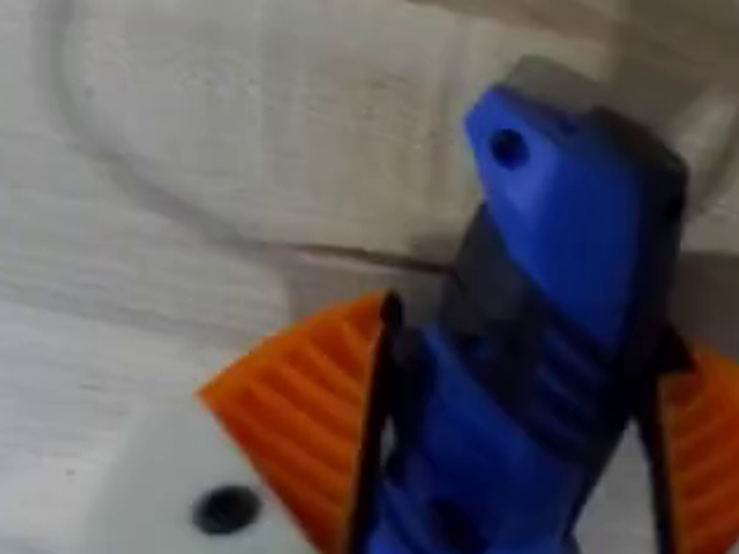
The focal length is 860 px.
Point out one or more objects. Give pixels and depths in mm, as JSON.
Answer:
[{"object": "screwdriver", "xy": [561, 238], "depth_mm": 161}]

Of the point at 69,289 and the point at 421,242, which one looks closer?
the point at 421,242

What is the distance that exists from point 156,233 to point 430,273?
64mm

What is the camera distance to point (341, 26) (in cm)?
17.8

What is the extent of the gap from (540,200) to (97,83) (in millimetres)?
99

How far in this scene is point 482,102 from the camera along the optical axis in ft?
0.537

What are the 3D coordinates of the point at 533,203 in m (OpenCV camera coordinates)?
(0.031, -0.014, 0.161)

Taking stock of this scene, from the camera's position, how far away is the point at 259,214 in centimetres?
20.2

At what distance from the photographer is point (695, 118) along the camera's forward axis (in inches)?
6.78

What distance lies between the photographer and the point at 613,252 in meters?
0.160

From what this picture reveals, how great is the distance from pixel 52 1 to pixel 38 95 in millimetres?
21

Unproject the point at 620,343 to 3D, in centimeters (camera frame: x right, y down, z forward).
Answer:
(5.0, 1.3, 16.6)

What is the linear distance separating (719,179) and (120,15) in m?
0.130

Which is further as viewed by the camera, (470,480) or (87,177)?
(87,177)

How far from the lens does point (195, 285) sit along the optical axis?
21.4 cm

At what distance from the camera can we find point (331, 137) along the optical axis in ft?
0.623

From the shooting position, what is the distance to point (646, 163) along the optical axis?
6.20 inches

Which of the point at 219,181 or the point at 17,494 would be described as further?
the point at 17,494
